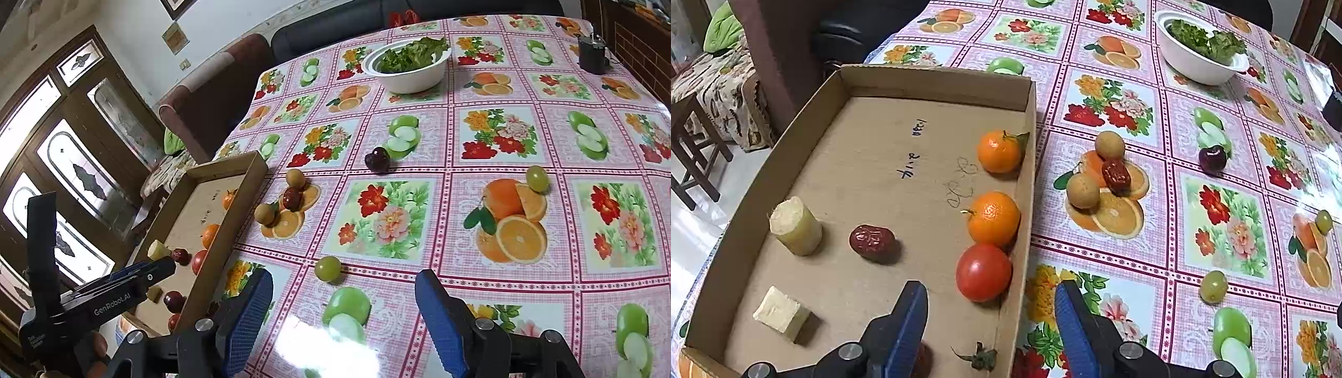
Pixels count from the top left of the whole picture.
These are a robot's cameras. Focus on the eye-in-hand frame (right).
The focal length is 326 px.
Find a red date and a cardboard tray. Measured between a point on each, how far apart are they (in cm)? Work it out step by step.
Red date: at (872, 242), depth ~ 20.0 cm
Cardboard tray: at (806, 133), depth ~ 26.4 cm
Gap across the image ~ 13.1 cm
Depth gap = 26.4 - 20.0 = 6.4 cm
Distance = sqrt(gap across the image**2 + depth gap**2) = sqrt(13.1**2 + 6.4**2) = 14.6 cm
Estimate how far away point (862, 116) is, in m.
0.302
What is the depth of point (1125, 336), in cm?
18.5
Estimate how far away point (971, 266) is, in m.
0.184
